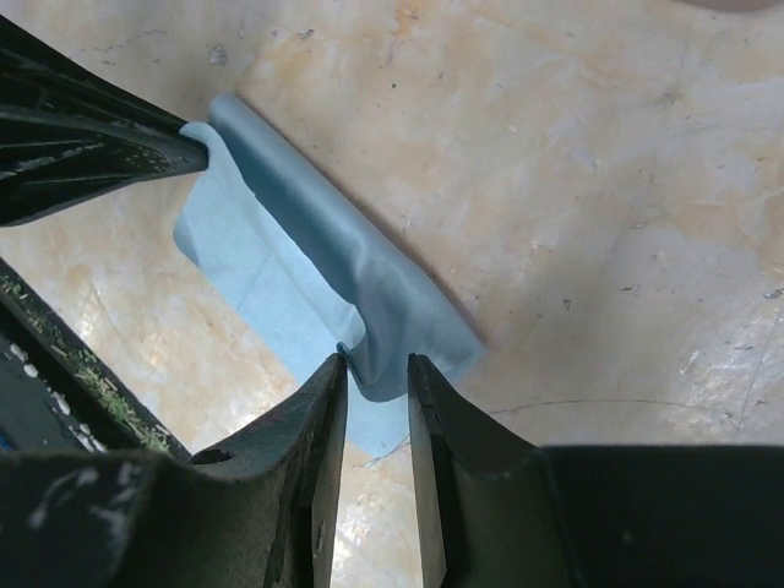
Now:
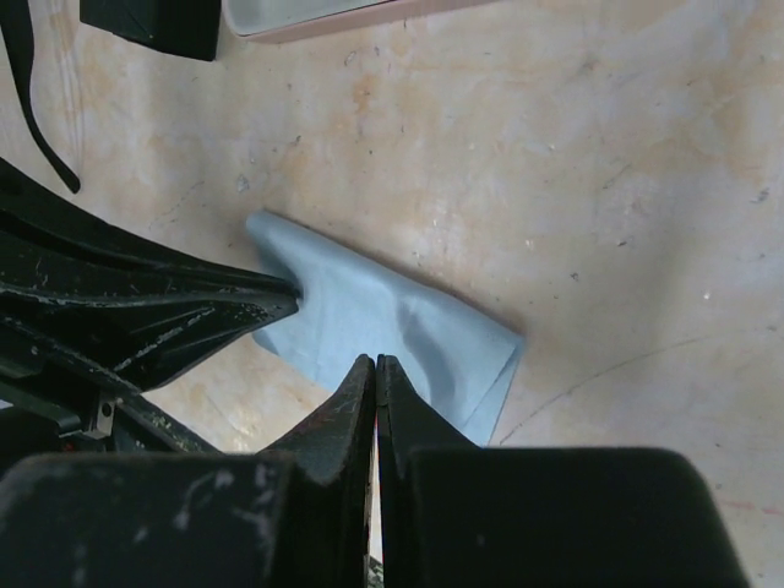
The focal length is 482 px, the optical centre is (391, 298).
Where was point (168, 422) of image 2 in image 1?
[24, 292]
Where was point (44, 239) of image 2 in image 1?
out of view
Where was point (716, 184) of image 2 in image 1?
[739, 266]
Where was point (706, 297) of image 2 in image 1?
[683, 367]
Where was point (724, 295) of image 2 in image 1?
[700, 371]
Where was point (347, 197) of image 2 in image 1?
[346, 125]
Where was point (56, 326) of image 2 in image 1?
out of view
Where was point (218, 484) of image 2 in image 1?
on the gripper
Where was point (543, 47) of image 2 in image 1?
[633, 55]
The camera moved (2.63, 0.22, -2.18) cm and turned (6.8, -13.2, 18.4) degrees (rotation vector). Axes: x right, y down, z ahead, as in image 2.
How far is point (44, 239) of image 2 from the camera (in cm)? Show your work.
In image 1: out of view, so can't triangulate
Depth by eye ≈ 16.5 cm
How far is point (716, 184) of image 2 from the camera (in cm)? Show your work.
In image 1: (739, 266)
Lens distortion: small
Corrected for the turn = (739, 266) rotated by (-6.8, 13.2, -18.4) degrees = (908, 171)
Parallax in x = 908 - 716 = 192 px
Pixels from centre = 908 - 391 = 517 px
Depth = (focal length * move right - pixels from centre * move ahead) / parallax = (482 * 2.63 - 517 * (-2.18)) / 192 = (1267.66 - (-1127.06)) / 192 = 2394.72 / 192 = 12.5 cm
